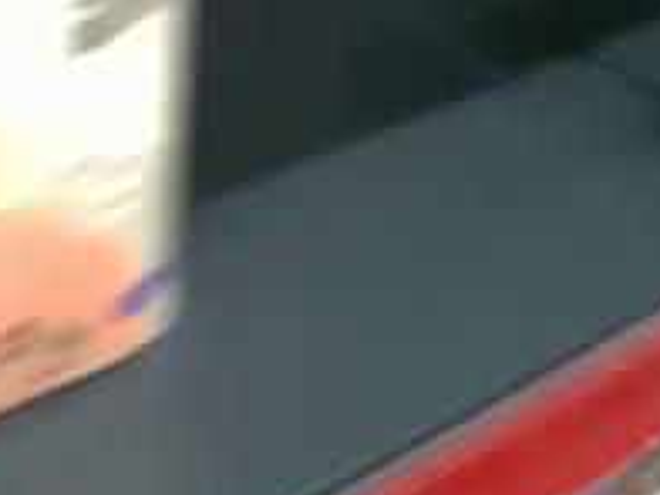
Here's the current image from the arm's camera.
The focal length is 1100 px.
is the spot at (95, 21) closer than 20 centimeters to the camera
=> no
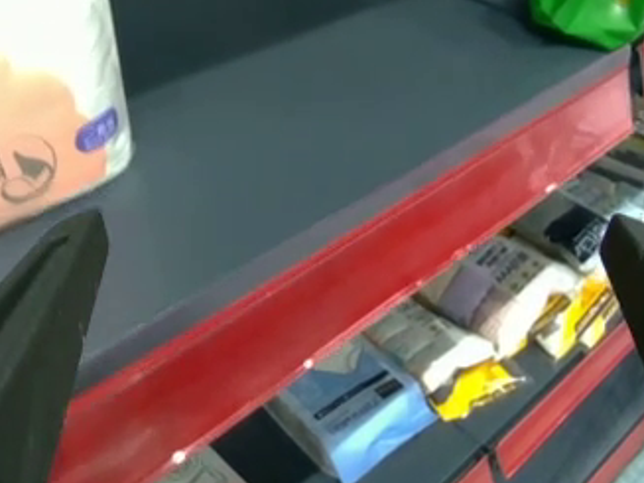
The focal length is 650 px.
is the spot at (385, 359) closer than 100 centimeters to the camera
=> yes
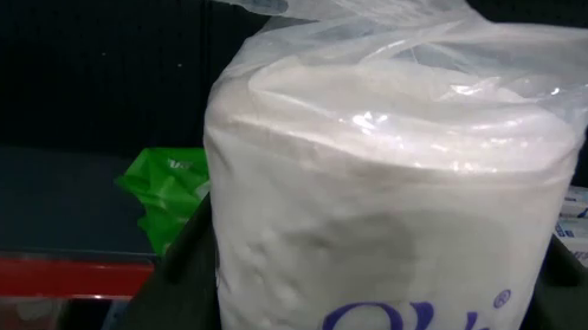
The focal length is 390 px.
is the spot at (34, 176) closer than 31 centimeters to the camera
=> no
